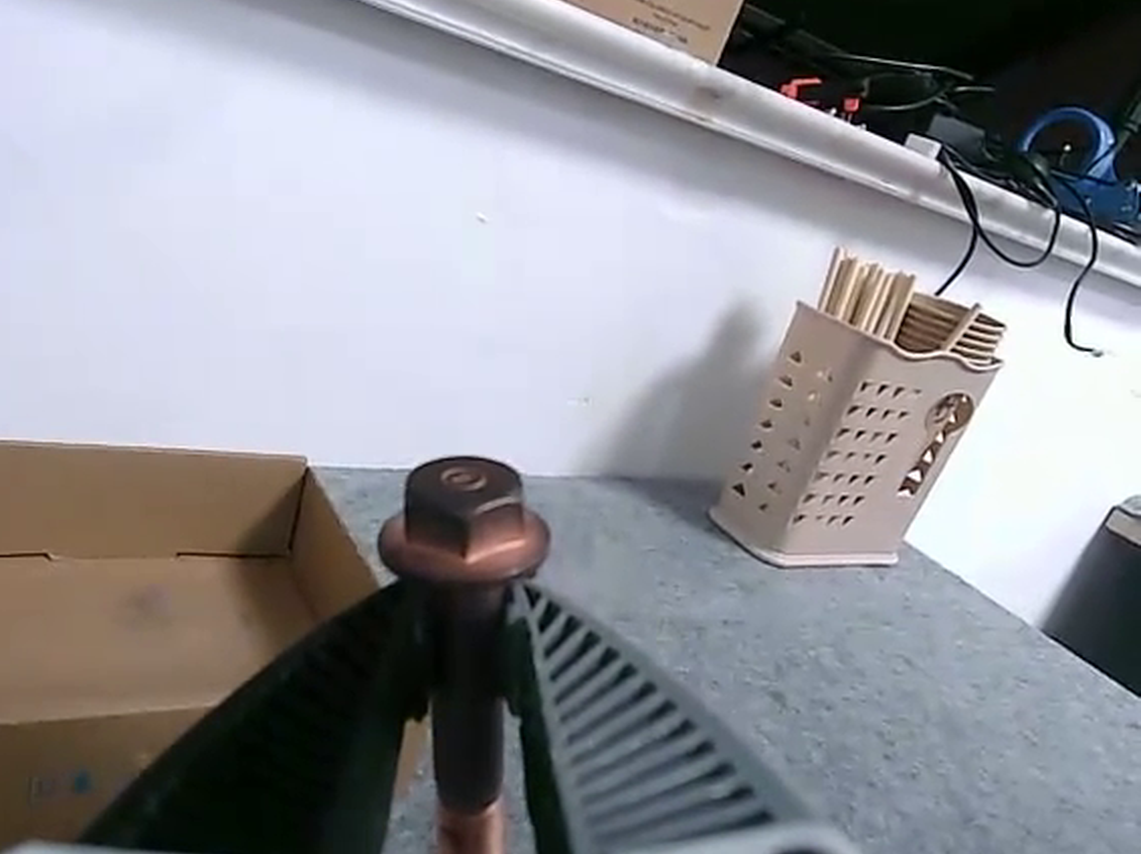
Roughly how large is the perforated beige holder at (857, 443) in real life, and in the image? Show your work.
True size ≈ 15.3 cm
Edge pixels: (802, 564), (894, 346)
Apparent size = √((894 - 802)² + (564 - 346)²) = 237 px
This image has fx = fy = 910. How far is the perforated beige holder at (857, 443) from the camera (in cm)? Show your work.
Distance = focal length × true size / apparent size = 910 × 15.3 / 237 = 58.7 cm
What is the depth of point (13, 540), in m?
0.353
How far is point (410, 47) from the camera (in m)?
0.436
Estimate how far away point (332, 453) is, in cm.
52.2
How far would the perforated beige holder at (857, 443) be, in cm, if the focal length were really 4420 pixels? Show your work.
Distance = focal length × true size / apparent size = 4420 × 15.3 / 237 = 285.3 cm
